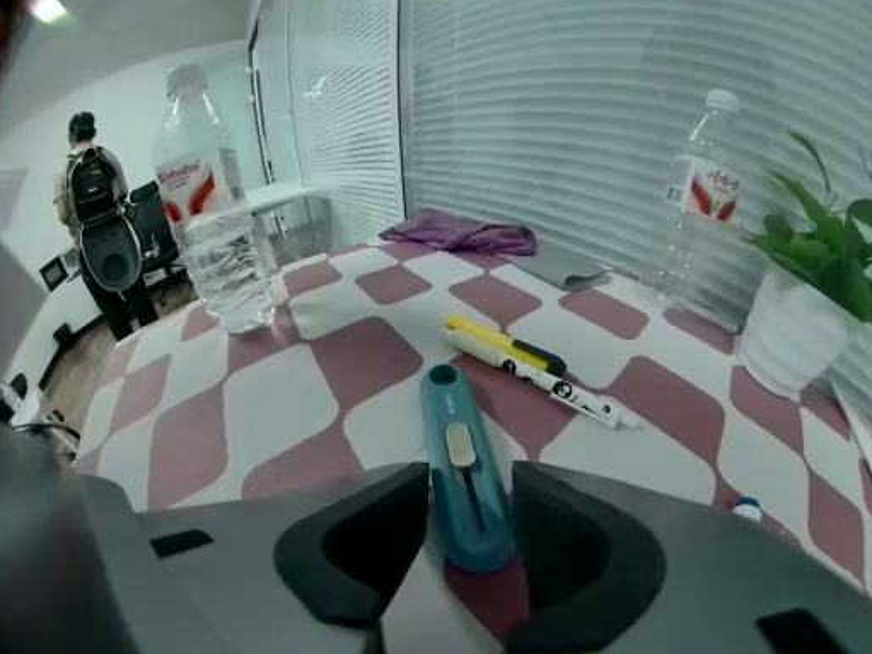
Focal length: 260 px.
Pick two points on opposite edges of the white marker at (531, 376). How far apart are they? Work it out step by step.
Actual size ≈ 14.4 cm
Opposite edges: (444, 334), (635, 426)
Size in pixels = √((635 - 444)² + (426 - 334)²) = 212 px
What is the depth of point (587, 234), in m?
0.368
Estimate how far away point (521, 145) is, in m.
0.372
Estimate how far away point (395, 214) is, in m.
0.686
